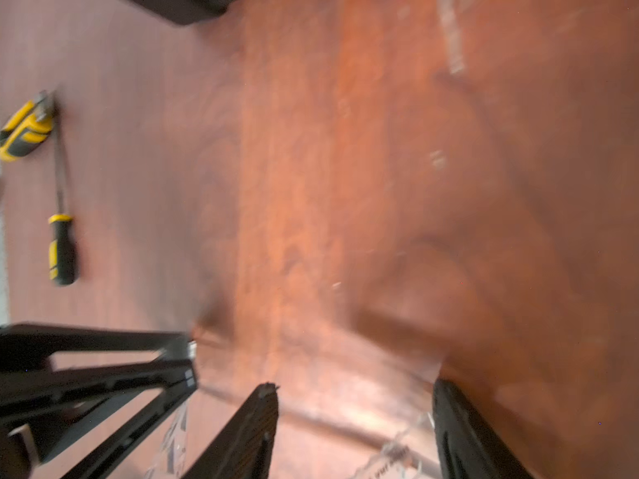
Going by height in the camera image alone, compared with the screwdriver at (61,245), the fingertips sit lower.
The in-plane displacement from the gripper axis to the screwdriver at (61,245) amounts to 26.9 cm to the left and 2.5 cm down.
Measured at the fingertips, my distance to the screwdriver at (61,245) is 31.2 cm.
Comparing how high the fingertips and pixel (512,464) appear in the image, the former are higher.
